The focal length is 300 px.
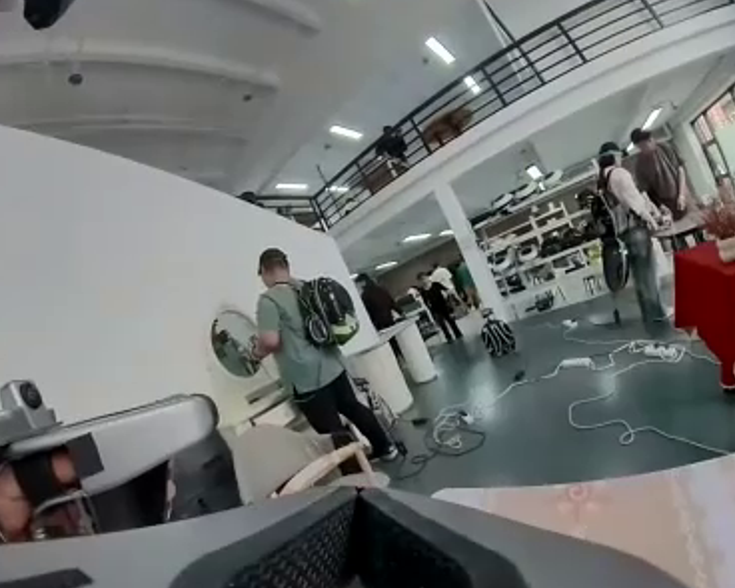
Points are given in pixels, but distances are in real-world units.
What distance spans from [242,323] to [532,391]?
2.335m

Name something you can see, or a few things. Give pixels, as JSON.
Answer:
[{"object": "cloth", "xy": [674, 537]}]

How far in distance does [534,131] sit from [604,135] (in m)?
2.081

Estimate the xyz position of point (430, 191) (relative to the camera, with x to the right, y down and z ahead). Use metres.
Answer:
(0.927, -1.538, 4.455)

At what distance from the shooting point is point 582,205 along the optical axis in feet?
11.405

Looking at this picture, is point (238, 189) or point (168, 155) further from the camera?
point (238, 189)

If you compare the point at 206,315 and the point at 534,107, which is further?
the point at 534,107

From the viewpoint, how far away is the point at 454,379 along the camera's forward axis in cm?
303.4

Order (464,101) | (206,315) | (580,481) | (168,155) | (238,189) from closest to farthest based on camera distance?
(580,481) → (206,315) → (464,101) → (168,155) → (238,189)

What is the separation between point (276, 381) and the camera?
7.748 ft

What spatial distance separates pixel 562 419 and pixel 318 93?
6336 mm

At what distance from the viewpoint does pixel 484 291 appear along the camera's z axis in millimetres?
4229

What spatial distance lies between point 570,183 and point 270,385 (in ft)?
13.724

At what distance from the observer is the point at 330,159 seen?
7.898m

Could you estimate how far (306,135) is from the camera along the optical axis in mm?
5889

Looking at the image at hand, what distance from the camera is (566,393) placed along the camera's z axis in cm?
175.7

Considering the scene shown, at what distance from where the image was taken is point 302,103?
18.355 ft

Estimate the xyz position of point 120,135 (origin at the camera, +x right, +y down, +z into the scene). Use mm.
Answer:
(-4617, -3210, 4622)
